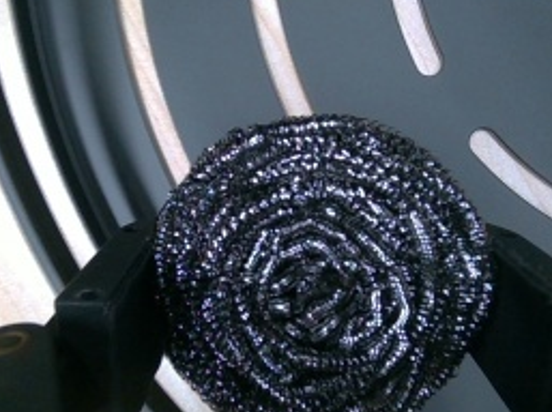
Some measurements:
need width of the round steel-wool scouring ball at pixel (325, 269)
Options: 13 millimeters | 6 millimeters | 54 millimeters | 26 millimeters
54 millimeters
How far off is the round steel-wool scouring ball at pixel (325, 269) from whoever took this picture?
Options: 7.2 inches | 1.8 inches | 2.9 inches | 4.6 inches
2.9 inches
